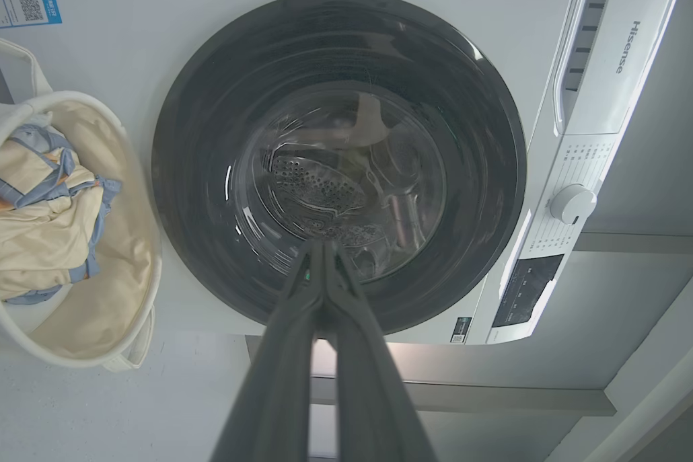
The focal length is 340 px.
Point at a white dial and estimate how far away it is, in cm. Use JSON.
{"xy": [571, 203], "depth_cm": 43.6}
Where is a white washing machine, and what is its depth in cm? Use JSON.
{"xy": [123, 38], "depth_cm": 38.8}
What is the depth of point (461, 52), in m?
0.334
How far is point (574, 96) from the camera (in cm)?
37.8
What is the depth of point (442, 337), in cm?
60.2
